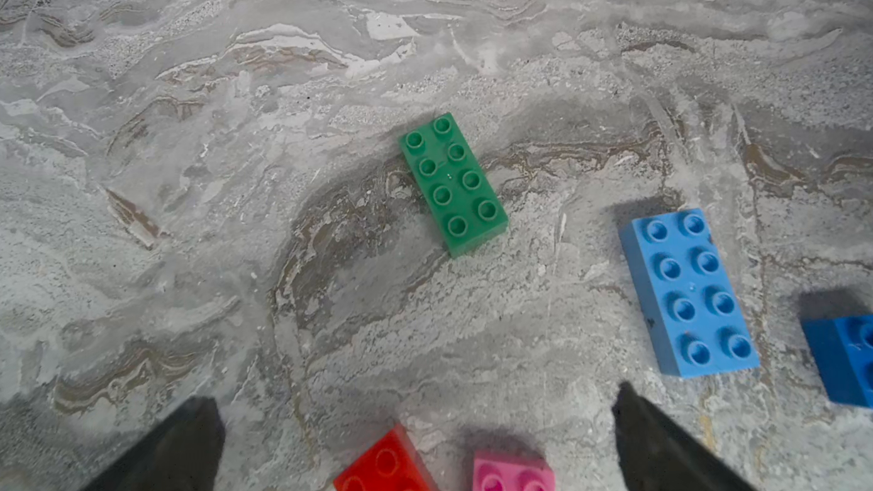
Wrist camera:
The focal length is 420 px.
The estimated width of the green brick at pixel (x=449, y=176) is 3.0 centimetres.
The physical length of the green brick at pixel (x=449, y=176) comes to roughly 6.5 centimetres.
